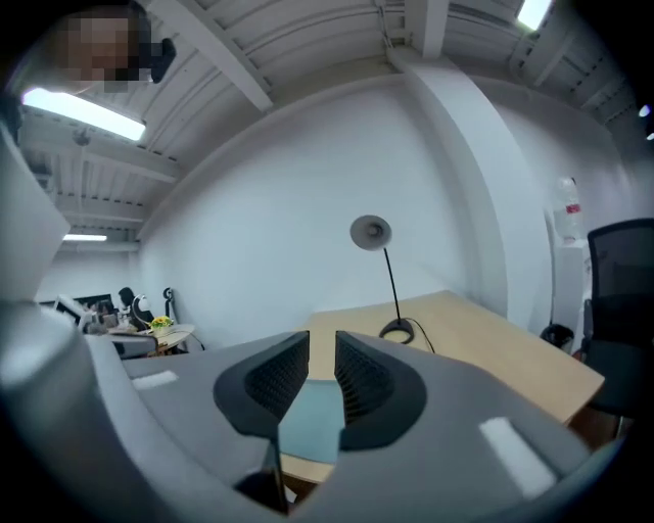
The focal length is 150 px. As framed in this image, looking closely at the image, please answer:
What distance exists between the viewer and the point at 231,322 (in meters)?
1.157

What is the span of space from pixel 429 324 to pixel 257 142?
1512 mm

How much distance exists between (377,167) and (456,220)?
58.2 cm

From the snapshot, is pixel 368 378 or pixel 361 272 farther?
pixel 361 272

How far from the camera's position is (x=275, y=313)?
1.063 meters

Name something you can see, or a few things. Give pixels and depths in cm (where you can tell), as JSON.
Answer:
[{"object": "lamp", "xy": [371, 233], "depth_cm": 56.1}, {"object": "tray", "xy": [310, 418]}]

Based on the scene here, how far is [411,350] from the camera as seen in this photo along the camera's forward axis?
68 millimetres

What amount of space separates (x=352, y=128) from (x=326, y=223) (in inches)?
25.26

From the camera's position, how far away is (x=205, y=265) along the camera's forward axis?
1117 millimetres

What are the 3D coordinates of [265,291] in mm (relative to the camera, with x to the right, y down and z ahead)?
(-438, 245, 1046)

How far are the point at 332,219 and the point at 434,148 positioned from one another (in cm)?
80.5

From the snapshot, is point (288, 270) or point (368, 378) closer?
point (368, 378)

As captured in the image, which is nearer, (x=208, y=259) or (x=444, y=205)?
(x=444, y=205)

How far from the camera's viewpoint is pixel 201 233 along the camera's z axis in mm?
1081

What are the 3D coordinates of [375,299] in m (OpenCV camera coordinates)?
(0.308, 0.266, 0.925)

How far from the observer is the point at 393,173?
0.807m

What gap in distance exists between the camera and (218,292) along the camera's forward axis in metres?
1.131

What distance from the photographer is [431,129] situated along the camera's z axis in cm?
70.4
